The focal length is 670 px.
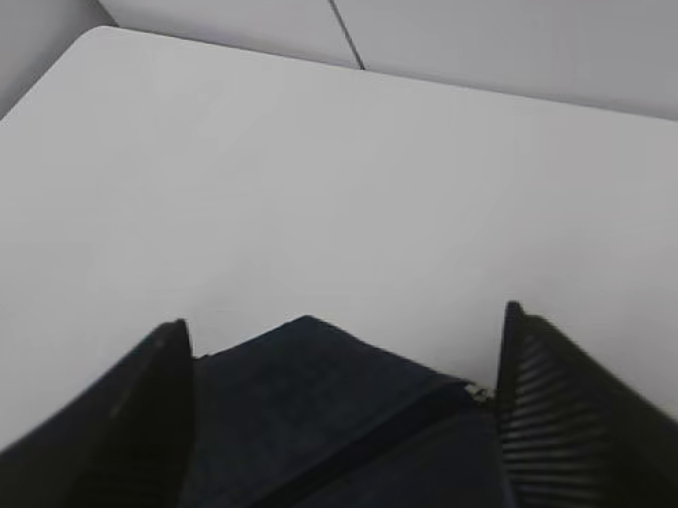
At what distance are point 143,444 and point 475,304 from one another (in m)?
0.317

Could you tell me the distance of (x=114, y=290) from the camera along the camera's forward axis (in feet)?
1.698

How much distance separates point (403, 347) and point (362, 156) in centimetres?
16.0

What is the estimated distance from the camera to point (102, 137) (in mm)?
640

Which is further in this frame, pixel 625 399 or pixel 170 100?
pixel 170 100

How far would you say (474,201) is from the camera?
1.417ft

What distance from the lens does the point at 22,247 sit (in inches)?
23.32

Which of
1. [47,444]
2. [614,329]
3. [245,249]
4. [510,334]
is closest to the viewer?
[47,444]

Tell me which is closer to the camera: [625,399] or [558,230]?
[625,399]

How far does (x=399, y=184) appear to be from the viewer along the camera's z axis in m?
0.464

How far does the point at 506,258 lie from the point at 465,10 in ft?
0.538

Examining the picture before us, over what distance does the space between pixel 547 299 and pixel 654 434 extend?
30.7cm

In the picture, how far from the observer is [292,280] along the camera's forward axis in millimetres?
456

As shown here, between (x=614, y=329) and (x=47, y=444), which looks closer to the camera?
(x=47, y=444)

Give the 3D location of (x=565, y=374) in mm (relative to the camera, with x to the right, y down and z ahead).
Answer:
(32, 17, 95)

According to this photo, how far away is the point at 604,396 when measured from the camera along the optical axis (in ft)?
0.294

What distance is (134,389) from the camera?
0.093m

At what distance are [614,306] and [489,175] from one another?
0.121 m

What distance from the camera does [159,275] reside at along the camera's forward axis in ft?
1.667

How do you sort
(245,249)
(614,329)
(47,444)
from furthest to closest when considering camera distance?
(245,249) → (614,329) → (47,444)

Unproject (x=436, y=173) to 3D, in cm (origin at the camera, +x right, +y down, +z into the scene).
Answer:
(6.7, -5.5, 45.7)

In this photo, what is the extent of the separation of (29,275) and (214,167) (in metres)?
0.178

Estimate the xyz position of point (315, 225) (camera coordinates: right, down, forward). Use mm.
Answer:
(-16, -20, 474)
